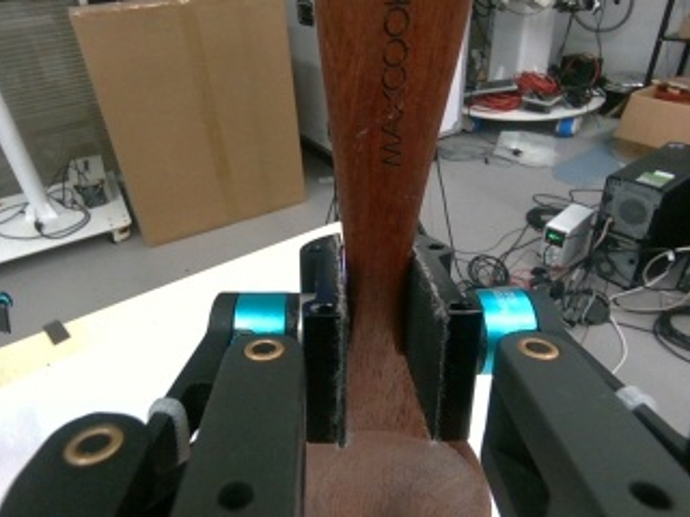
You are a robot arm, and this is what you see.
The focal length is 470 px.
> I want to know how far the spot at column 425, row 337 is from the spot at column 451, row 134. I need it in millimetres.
Around 3047 mm, point to point.
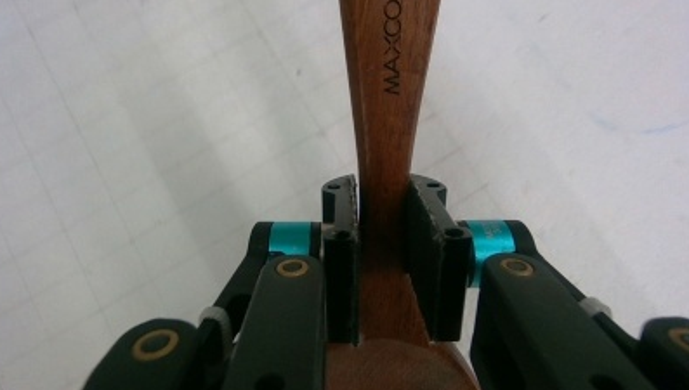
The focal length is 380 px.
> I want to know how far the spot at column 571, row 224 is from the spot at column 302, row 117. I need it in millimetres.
Around 127 mm, point to point.
